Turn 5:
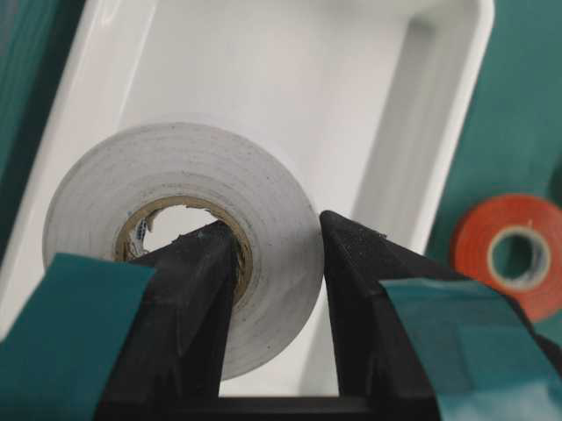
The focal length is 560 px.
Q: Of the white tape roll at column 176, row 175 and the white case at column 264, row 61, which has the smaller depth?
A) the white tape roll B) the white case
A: A
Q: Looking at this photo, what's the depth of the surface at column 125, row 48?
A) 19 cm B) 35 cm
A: B
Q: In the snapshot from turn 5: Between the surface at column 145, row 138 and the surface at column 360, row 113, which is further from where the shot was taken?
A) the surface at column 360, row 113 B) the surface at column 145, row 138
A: A
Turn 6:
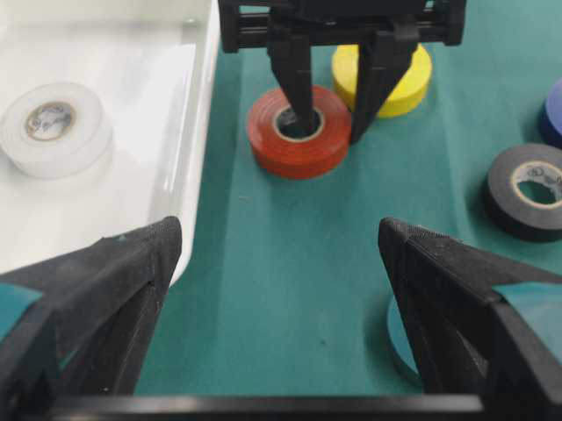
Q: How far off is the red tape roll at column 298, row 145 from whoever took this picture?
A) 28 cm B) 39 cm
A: B
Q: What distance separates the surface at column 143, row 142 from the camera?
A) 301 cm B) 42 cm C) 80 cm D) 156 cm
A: B
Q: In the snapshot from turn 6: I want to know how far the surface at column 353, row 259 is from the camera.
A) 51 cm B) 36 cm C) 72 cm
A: B
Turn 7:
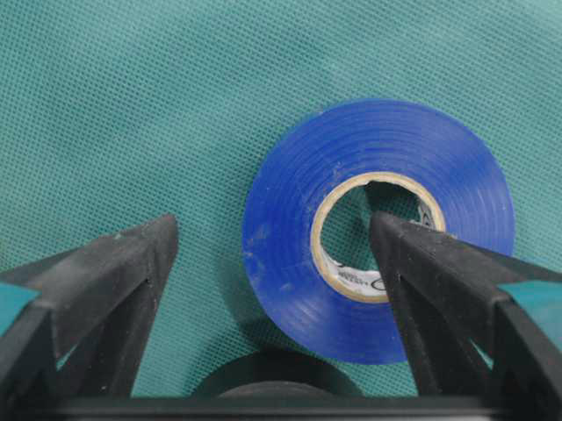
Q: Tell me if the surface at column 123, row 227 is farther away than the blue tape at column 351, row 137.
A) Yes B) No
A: A
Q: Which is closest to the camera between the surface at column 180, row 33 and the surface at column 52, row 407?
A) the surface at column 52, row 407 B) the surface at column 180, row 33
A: A
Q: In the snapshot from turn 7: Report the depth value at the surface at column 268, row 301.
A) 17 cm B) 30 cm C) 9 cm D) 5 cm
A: A
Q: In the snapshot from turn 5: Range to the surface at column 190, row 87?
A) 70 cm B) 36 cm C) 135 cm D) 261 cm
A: B
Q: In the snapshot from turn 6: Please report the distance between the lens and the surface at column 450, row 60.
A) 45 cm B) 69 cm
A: A
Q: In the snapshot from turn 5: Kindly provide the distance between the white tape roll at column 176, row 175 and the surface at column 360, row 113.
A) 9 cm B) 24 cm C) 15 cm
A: B
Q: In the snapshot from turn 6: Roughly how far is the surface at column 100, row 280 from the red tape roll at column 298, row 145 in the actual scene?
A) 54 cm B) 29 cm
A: B
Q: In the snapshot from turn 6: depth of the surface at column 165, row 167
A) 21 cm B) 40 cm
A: B
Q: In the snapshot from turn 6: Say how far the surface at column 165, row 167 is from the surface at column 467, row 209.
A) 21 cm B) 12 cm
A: A
